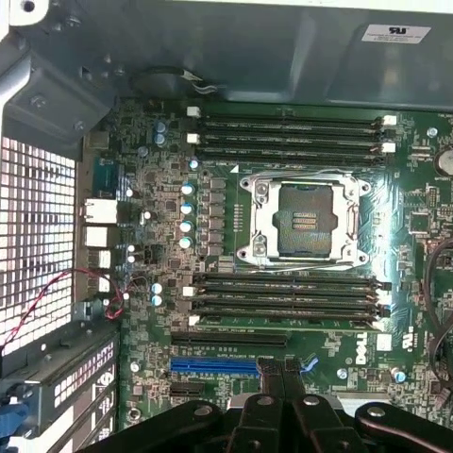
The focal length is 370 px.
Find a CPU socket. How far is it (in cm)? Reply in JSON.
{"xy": [304, 212], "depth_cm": 29.4}
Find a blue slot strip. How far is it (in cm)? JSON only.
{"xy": [213, 365], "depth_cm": 28.9}
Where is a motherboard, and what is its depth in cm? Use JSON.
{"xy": [280, 226], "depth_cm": 29.4}
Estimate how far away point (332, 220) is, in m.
0.294
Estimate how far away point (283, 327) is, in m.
0.297
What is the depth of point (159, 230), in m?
0.296
